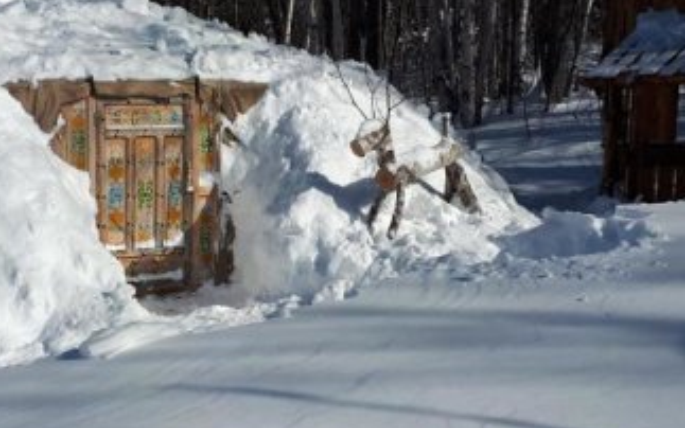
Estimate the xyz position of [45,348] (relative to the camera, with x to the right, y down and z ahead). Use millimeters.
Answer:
(-2255, 1022, 7593)

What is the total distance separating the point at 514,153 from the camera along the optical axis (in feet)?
47.3

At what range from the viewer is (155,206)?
981cm

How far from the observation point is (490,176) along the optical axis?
11346 millimetres

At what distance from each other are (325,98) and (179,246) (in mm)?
2191

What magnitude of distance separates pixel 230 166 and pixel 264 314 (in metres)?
4.56

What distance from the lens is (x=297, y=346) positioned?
409 cm

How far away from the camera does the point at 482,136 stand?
15106 mm

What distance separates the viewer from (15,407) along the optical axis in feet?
12.5

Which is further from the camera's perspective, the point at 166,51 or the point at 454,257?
the point at 166,51

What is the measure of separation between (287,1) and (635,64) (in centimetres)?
1034

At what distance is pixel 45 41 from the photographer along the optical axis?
9.74 metres

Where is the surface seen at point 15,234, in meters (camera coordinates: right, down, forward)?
(-2.72, 0.17, 8.32)

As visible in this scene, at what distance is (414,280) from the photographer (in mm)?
5079

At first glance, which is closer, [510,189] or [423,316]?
[423,316]

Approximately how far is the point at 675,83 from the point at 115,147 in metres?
5.49

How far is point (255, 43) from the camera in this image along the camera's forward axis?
11.0 meters

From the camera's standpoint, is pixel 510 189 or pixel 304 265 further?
pixel 510 189

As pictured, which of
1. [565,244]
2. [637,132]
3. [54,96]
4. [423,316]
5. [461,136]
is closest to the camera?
[423,316]

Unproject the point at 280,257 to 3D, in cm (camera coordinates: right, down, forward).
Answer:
(-59, 42, 971)

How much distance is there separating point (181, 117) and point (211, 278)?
164 cm

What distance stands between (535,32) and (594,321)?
2581 cm

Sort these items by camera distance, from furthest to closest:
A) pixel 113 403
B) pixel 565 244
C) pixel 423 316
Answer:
pixel 565 244 > pixel 423 316 > pixel 113 403
